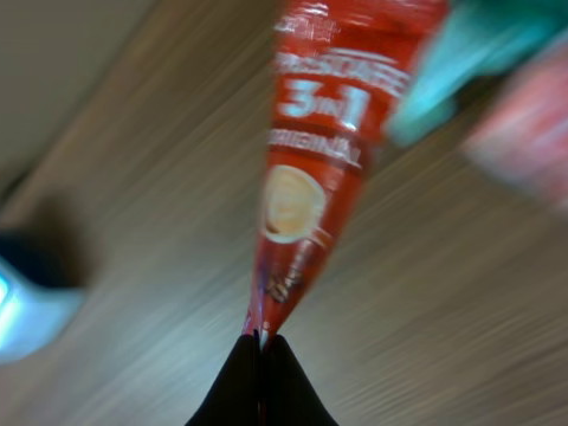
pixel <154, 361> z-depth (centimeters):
33.1
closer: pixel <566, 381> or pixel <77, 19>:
pixel <566, 381>
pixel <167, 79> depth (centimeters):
33.5
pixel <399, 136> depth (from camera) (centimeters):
26.6
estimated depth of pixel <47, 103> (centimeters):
34.4
